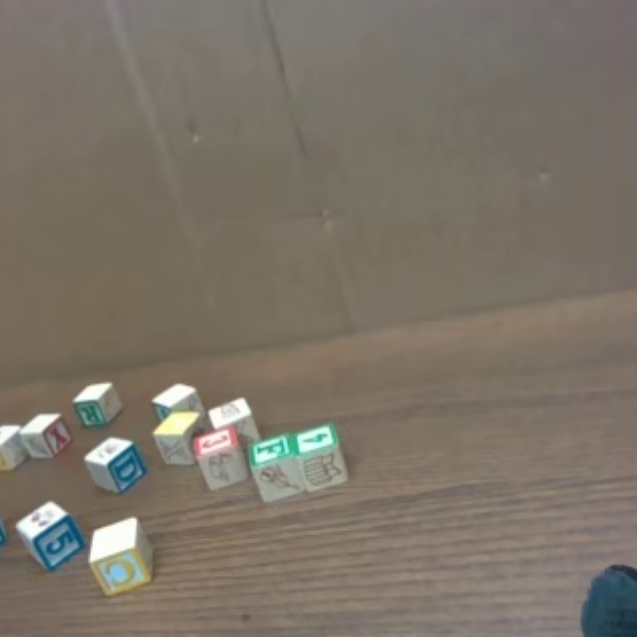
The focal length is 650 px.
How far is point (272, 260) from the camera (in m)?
0.65
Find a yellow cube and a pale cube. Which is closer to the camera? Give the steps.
Yellow cube: at (119, 559), depth ≈ 39.3 cm
Pale cube: at (218, 449), depth ≈ 46.5 cm
Depths: 39.3 < 46.5
Closer: yellow cube
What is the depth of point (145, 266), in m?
0.69
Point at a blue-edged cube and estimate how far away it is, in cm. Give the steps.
Location: (49, 533)
Opposite edges: (34, 510), (67, 560)
Span in the image = √((67 − 34)² + (560 − 510)²) = 60 px
Actual span ≈ 4.2 cm
Depth = focal length × actual span / span in the image = 650 × 4.2 / 60 = 45.5 cm
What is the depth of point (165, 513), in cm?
46.4
